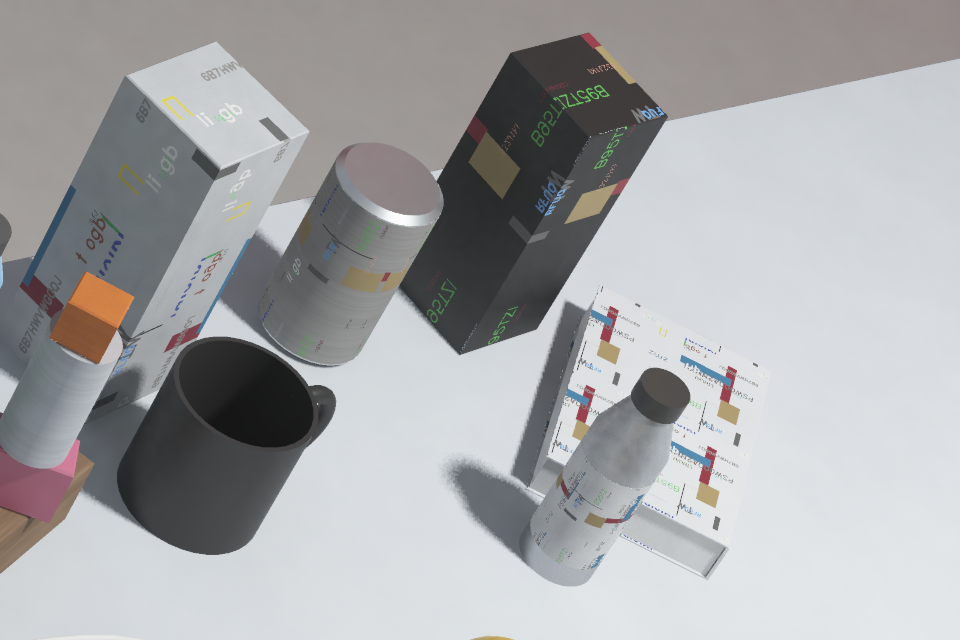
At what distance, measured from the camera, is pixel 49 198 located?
136.89 inches

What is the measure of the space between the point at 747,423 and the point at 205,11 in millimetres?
1482

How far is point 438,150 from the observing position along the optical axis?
3.77m

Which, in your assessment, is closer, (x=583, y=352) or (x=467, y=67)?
(x=583, y=352)

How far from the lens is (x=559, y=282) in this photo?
7.815 feet

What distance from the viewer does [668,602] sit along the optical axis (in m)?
2.29

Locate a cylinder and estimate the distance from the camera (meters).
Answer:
(53,401), 1.988 meters

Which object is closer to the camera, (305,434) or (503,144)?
(305,434)

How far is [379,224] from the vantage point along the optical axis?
222.9 centimetres

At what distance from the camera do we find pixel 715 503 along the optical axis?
7.617 feet

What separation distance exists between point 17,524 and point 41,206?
56.99 inches

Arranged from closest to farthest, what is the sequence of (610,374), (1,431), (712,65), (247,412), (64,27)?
1. (1,431)
2. (247,412)
3. (610,374)
4. (64,27)
5. (712,65)

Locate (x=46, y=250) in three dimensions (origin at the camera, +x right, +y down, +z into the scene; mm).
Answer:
(-233, -37, 2160)

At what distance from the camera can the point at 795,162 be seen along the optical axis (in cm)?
266.1

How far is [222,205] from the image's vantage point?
2.10 meters

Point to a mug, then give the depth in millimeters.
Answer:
(220, 444), 2098 millimeters

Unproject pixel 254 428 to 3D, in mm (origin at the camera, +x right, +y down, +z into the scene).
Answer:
(-123, 59, 2187)

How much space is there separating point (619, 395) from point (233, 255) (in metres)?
0.30

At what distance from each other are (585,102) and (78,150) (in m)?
1.33
